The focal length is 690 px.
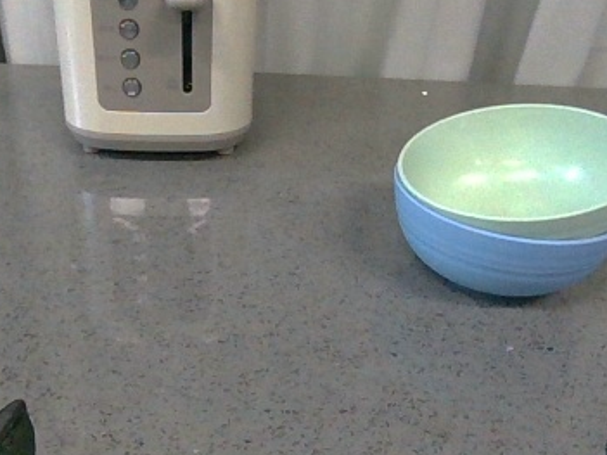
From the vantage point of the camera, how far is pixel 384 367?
345 millimetres

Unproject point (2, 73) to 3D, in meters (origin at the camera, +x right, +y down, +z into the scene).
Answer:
(-0.322, -0.165, 0.728)

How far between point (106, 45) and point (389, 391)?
1.052 ft

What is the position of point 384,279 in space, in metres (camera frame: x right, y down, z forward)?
(0.048, 0.031, 0.417)

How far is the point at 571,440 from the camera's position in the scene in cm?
31.1

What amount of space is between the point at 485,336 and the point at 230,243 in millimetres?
166

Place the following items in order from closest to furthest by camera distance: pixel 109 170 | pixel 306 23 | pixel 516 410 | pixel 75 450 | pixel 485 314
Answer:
pixel 75 450
pixel 516 410
pixel 485 314
pixel 109 170
pixel 306 23

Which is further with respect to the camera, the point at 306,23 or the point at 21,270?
the point at 306,23

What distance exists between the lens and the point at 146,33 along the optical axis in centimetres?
49.0

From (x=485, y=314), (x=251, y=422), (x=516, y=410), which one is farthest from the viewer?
(x=485, y=314)

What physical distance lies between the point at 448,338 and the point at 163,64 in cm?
28.3

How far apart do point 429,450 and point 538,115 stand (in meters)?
0.241

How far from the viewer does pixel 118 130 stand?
524 mm

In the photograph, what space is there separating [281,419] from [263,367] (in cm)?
3.7

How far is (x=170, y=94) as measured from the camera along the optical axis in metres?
0.514

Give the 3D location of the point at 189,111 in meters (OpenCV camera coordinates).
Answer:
(-0.086, -0.086, 0.522)

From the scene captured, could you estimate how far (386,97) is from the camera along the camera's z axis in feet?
2.441

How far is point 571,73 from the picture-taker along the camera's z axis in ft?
2.674

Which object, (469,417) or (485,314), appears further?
(485,314)

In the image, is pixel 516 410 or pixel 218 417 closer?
pixel 218 417

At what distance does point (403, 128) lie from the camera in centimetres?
66.0

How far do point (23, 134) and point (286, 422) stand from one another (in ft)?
1.319

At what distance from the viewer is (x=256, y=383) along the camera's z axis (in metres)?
0.325
